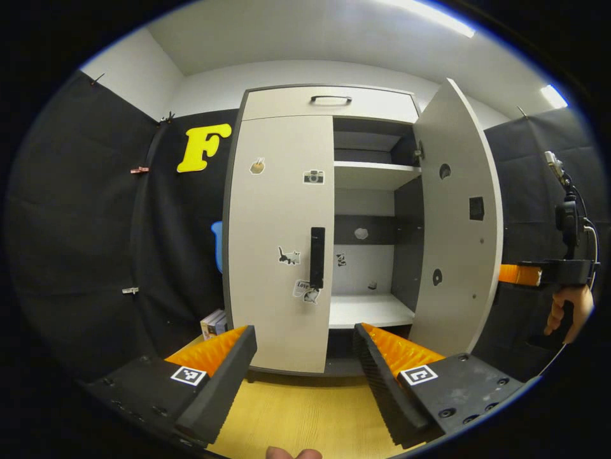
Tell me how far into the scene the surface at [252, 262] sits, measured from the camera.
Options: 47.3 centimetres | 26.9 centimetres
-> 47.3 centimetres
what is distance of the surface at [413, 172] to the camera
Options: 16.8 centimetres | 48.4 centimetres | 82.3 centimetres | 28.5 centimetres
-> 48.4 centimetres
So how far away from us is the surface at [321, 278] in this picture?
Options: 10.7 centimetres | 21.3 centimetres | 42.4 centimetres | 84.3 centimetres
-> 42.4 centimetres
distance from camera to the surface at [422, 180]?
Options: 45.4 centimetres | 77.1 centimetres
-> 45.4 centimetres
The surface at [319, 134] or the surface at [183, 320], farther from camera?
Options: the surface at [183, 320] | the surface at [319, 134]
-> the surface at [183, 320]
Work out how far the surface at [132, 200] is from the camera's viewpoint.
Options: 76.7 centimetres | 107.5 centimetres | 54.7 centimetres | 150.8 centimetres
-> 76.7 centimetres
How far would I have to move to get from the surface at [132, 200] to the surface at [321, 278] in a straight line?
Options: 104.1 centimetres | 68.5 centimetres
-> 104.1 centimetres
